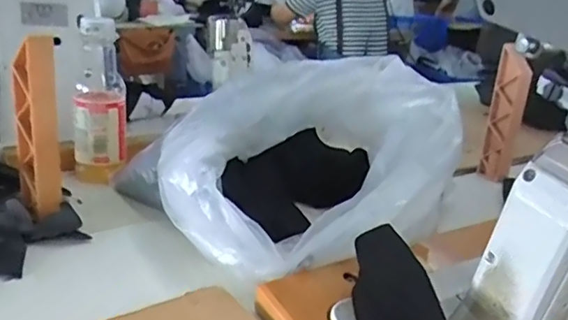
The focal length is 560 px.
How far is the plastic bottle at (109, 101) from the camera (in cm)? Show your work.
Endpoints: (100, 17), (100, 183)
Real size ≈ 21.3 cm
Size in pixels = 183 − 17 = 166 px
Depth = focal length × real size ÷ size in pixels = 560 × 21.3 ÷ 166 = 71.9 cm
